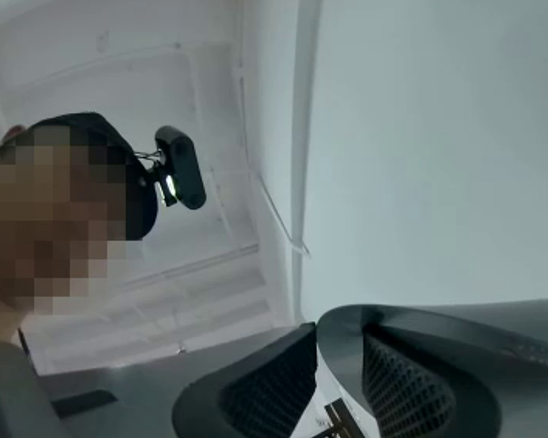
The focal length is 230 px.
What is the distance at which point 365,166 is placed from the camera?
553 mm

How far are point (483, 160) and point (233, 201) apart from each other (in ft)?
7.796

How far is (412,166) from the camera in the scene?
39.8 centimetres

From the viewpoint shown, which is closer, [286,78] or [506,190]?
[506,190]

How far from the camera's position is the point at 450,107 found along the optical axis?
27.5cm

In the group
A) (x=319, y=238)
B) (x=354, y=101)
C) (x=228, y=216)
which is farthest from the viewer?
(x=228, y=216)

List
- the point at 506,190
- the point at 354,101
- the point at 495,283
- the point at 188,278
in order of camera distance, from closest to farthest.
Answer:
the point at 506,190 < the point at 495,283 < the point at 354,101 < the point at 188,278

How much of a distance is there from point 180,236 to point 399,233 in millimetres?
2507

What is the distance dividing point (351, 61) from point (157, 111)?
1.477m

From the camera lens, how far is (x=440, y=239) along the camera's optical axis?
0.369m

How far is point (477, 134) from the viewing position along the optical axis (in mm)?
244

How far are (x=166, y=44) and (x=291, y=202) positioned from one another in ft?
3.949

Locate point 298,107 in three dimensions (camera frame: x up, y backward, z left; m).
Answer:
(0.395, -0.784, -0.075)

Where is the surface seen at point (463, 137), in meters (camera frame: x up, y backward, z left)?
(0.129, -0.270, -0.285)

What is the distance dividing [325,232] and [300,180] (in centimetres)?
25.2

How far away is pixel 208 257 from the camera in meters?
2.951

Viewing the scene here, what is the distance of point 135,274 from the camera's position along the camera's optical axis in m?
2.762

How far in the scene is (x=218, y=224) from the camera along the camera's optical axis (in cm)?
267.6

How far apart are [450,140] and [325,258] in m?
0.794

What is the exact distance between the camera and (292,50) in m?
0.665

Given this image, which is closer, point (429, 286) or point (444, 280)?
point (444, 280)

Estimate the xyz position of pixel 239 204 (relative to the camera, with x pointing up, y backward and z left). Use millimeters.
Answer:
(155, -2563, 367)

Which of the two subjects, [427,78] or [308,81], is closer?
[427,78]
